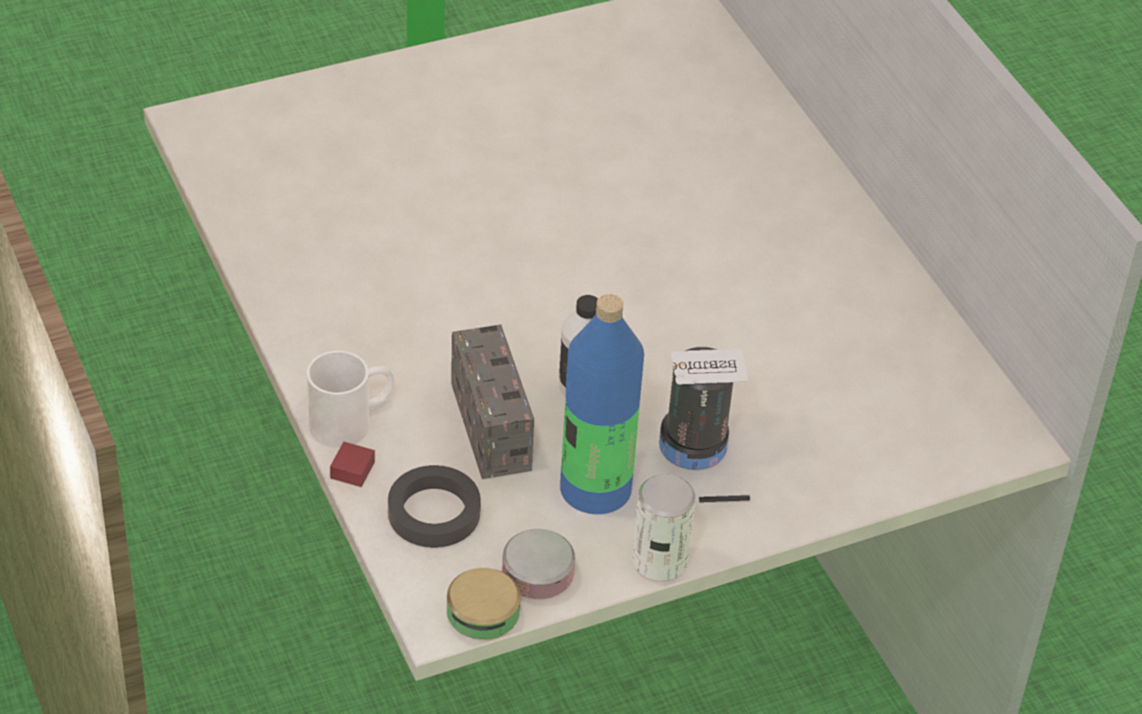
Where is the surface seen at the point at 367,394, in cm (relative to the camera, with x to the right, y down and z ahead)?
(-24.8, 4.6, 306.1)

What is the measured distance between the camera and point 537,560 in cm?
292.9

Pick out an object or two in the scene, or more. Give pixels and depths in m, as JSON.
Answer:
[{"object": "can", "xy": [699, 411], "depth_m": 3.015}]

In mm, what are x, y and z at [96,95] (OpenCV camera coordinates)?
(-883, -488, 4688)

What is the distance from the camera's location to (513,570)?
2.917 metres

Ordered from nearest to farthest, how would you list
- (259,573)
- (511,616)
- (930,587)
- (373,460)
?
1. (511,616)
2. (373,460)
3. (930,587)
4. (259,573)

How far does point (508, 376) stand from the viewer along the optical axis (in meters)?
3.057

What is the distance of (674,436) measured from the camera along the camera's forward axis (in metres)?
3.067

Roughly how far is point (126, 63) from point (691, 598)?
1.630 m

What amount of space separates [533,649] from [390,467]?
82.2 centimetres

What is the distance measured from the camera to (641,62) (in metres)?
3.650

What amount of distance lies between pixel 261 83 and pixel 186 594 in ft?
2.682

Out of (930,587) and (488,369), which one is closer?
(488,369)

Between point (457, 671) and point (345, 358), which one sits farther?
point (457, 671)

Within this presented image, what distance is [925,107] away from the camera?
127.71 inches

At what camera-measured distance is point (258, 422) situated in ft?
13.511

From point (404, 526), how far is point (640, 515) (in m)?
0.285

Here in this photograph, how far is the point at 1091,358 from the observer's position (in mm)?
3017
